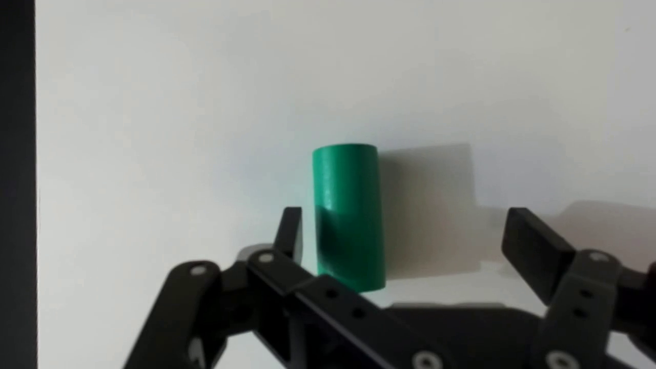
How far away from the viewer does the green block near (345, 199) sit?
about 15.1 centimetres

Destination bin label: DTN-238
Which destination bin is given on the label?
DTN-238

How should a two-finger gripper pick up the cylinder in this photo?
Grip it gently across its curved sides

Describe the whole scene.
A plain green cylinder sits on a pale, mostly bare surface and casts a soft shadow to its right. The black fingers of a gripper come in from the bottom, one on each side of the cylinder. A dark strip runs down the left edge of the view.

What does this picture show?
A green cylinder on a pale surface, with a black robotic gripper reaching in from the bottom of the picture.

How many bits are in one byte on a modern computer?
Eight

